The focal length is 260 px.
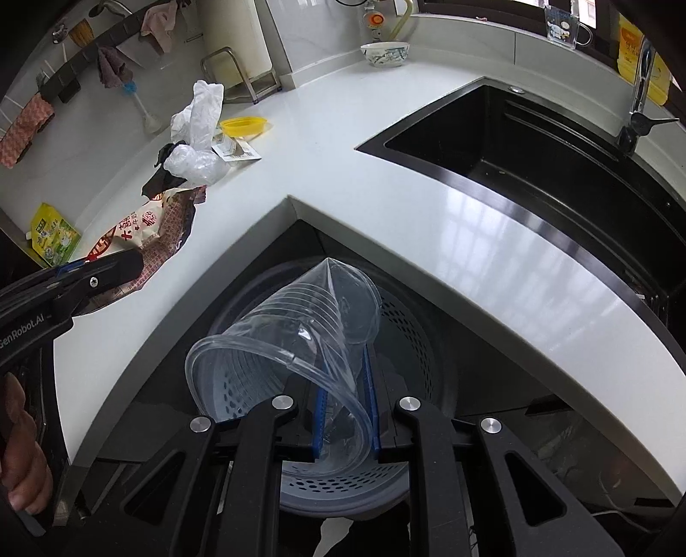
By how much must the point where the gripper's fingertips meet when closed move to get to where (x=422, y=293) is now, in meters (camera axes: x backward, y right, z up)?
(-0.077, 0.062, 0.036)

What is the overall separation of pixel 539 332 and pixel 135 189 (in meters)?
0.697

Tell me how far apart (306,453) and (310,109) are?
467mm

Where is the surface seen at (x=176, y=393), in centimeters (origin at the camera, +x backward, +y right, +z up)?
(-27.5, -21.9, -13.2)

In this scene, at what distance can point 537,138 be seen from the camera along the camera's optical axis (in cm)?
35.3

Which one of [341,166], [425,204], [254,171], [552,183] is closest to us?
[425,204]

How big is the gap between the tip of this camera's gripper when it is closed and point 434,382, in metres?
0.144

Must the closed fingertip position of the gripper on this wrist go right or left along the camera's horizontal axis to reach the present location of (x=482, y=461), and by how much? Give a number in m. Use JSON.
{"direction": "right", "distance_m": 0.037}

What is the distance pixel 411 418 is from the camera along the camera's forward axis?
0.072 metres

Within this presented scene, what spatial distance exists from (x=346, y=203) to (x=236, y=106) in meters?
0.532

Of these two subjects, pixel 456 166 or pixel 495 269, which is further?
pixel 456 166

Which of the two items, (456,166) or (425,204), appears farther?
(456,166)

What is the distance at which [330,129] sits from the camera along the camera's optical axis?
12.13 inches

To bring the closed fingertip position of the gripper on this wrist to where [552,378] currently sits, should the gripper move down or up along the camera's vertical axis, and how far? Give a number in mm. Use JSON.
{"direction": "down", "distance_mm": 25}

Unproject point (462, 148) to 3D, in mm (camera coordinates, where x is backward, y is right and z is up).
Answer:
(-405, 220, 270)

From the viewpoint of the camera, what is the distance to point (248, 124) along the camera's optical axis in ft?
1.133

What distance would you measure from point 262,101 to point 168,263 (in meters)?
0.445

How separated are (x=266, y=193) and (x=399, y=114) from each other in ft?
0.712

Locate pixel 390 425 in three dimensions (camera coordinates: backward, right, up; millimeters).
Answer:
(-72, 14, -40)

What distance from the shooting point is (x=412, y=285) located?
210mm

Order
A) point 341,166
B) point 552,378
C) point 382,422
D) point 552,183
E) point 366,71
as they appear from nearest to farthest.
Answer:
point 382,422 < point 552,378 < point 341,166 < point 552,183 < point 366,71

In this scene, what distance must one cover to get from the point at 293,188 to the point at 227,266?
0.343 ft

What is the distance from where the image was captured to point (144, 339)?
8.09 inches

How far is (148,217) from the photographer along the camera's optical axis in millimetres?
122

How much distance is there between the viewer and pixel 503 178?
467mm

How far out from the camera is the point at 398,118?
29.6 cm

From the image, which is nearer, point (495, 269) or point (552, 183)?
point (495, 269)
